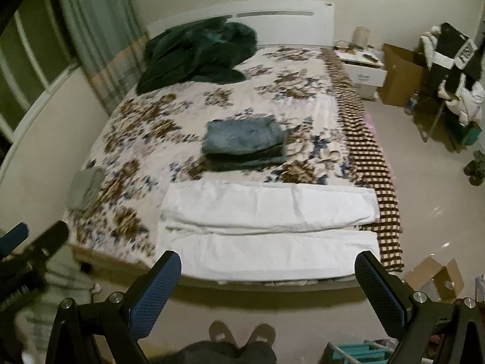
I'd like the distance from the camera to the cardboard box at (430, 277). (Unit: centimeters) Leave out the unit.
92.2
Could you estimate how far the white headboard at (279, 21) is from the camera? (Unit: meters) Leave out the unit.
1.496
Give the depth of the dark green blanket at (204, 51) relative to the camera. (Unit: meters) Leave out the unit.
1.156
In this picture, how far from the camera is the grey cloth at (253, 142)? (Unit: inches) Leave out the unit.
31.9
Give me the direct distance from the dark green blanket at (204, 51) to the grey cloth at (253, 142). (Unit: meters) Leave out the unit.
0.947
